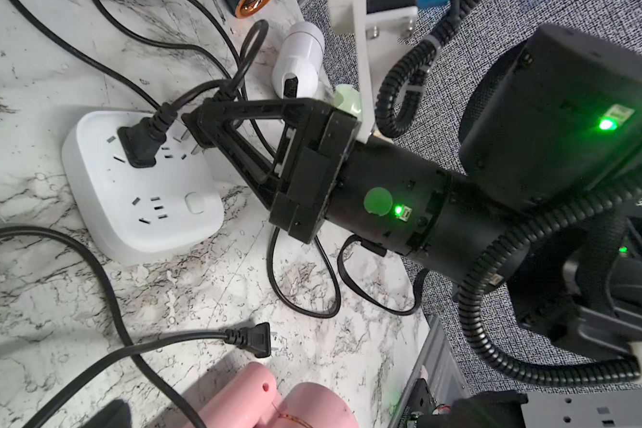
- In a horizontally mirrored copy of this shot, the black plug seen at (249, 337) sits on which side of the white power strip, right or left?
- Left
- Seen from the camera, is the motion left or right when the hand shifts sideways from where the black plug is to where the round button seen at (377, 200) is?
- Right
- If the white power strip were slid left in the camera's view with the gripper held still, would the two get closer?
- No
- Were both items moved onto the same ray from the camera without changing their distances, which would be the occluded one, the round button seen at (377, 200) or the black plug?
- The black plug
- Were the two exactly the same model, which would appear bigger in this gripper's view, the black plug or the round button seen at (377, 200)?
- The round button
